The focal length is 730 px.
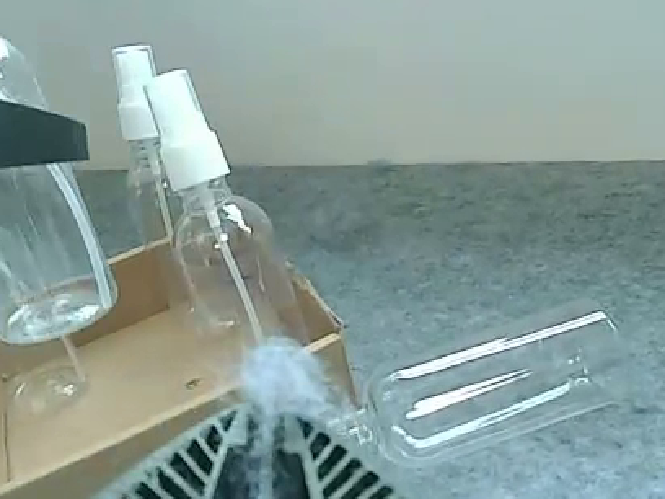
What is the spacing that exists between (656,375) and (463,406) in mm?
75

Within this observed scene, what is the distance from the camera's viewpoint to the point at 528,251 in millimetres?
385

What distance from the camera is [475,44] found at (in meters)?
0.449

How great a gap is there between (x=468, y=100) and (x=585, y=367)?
22.0cm

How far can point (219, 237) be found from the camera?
0.282 metres

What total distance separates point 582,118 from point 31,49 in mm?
440

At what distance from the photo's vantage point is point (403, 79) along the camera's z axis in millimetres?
481

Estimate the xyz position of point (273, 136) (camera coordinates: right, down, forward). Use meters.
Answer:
(-0.045, -0.085, 0.552)

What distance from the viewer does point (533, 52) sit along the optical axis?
1.433ft

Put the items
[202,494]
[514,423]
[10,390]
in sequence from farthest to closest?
[10,390] → [514,423] → [202,494]

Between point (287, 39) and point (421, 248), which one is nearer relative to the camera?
point (421, 248)

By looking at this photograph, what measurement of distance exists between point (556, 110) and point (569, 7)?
0.060 metres

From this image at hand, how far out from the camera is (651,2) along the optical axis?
0.396 meters

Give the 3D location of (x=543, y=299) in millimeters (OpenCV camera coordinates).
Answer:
(99, 24, 347)

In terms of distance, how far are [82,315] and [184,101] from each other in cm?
8.8

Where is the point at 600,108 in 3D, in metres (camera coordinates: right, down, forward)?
(0.156, -0.082, 0.437)

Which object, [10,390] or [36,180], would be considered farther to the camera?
[10,390]

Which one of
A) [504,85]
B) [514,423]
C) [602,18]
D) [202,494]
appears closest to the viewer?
[202,494]

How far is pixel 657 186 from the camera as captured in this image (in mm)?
410

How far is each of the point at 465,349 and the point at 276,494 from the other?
0.221m

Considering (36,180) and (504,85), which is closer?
(36,180)

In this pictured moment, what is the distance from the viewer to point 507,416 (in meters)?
0.288

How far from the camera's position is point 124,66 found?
33.0 centimetres
